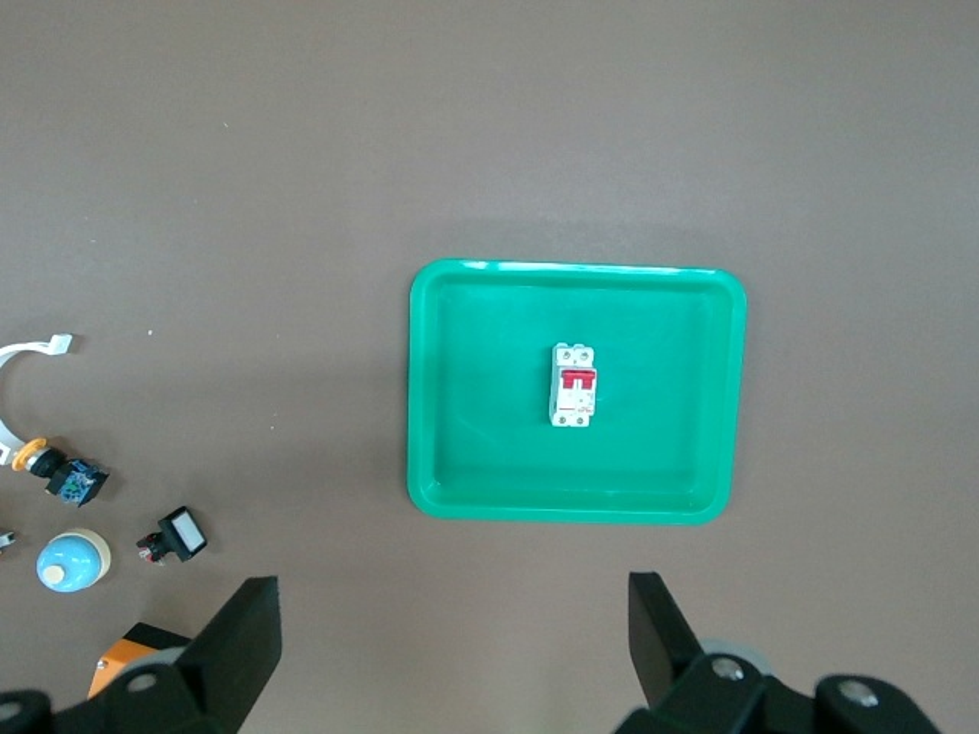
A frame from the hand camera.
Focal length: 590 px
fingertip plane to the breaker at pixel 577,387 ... 0.393m
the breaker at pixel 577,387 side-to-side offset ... 0.094m right
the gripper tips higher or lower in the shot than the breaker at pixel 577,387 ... lower
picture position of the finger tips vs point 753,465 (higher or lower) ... lower
